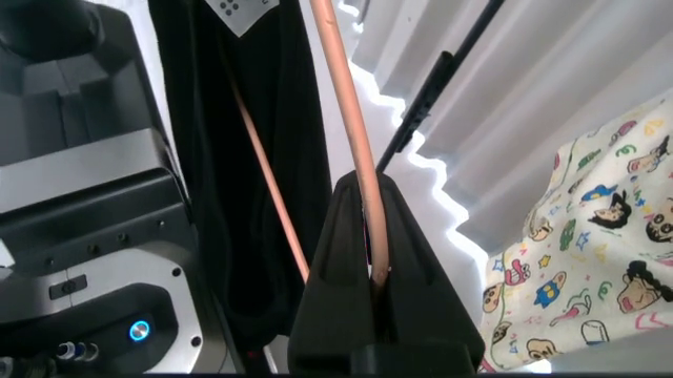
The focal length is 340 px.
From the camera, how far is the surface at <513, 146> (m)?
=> 1.143 meters, roughly.
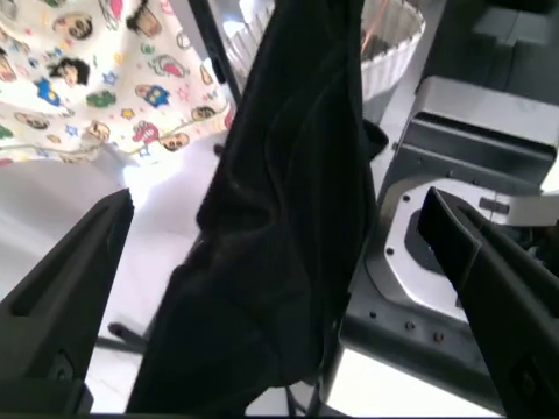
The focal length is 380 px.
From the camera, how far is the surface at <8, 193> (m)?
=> 1.038 meters, roughly.
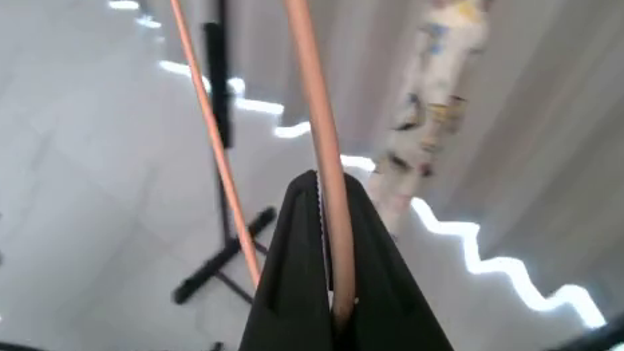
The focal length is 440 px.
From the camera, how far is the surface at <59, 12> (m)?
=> 1.860 meters, roughly.
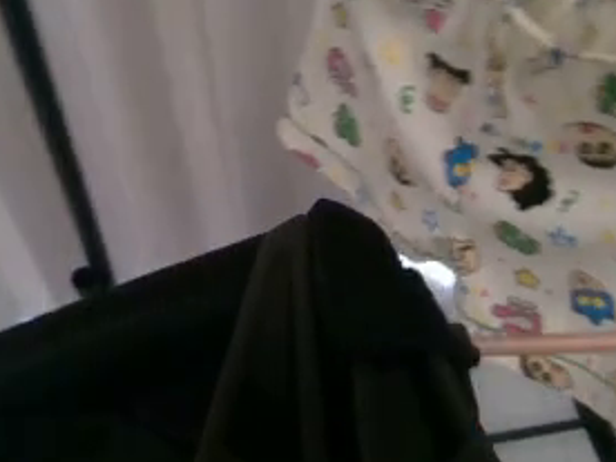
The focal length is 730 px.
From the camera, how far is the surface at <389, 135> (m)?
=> 0.705 meters, roughly.
